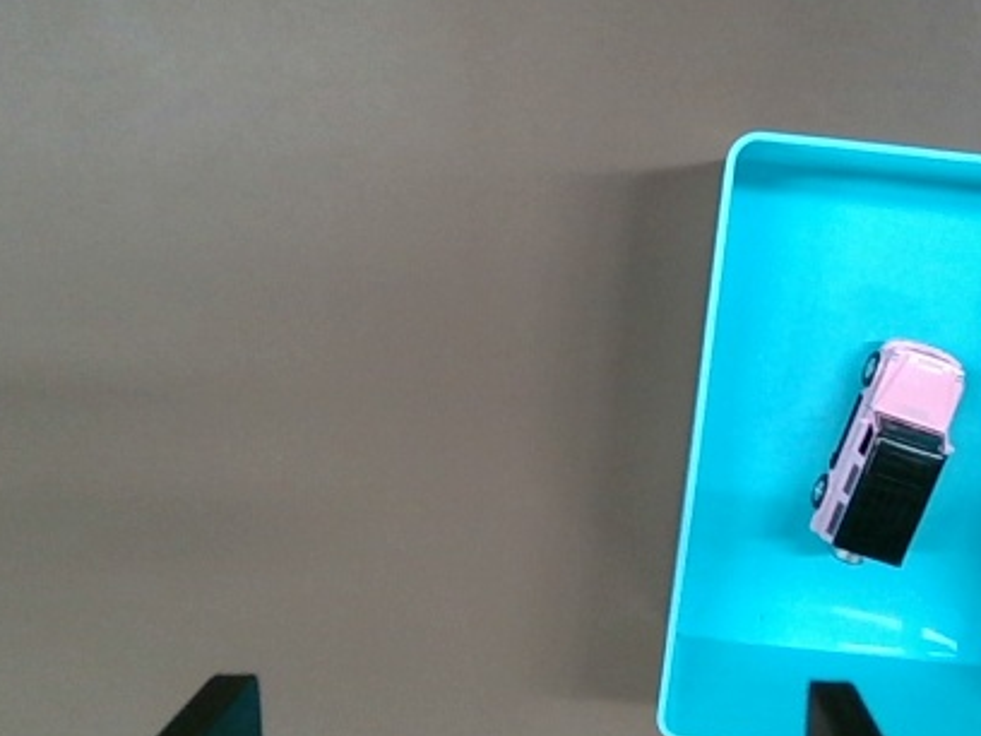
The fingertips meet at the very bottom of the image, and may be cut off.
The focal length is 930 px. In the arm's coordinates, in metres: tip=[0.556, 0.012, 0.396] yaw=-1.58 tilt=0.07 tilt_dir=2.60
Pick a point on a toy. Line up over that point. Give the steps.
Toy: pixel (874, 489)
Where the gripper would land: (602, 345)
Offset right in the image ≈ 0.151 m
Offset up in the image ≈ -0.075 m
Image right, in the arm's axes = (cos(yaw), sin(yaw)) = (cos(-1.58), sin(-1.58)) = (-0.009, -1.000)
Image up, in the arm's axes = (-sin(yaw), cos(yaw)) = (1.000, -0.009)
Move = offset right × image right + offset up × image up = 0.151 × (-0.009, -1.000) + (-0.075) × (1.000, -0.009) = (-0.076, -0.150) m
New position = tip + move = (0.556, 0.012) + (-0.076, -0.150) = (0.480, -0.138) m
Length of the move = √((-0.076)² + (-0.150)²) = 0.168 m
Already lined up (within 0.02 m)? 0.168 ≥ 0.02, so no
